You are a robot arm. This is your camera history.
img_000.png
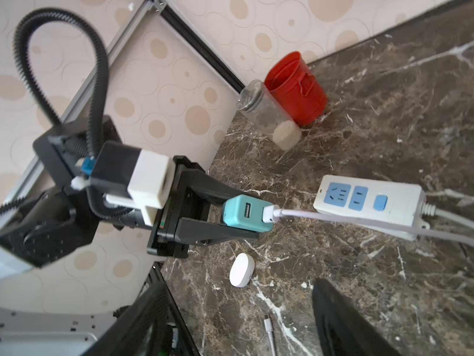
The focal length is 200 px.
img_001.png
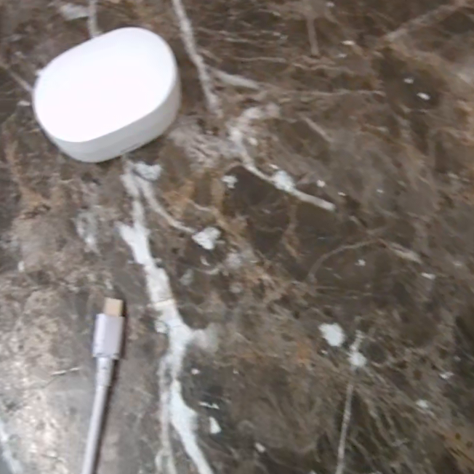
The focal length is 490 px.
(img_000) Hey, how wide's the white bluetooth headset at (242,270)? about 1.7 inches
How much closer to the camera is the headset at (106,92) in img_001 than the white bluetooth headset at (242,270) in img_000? 7.4 inches
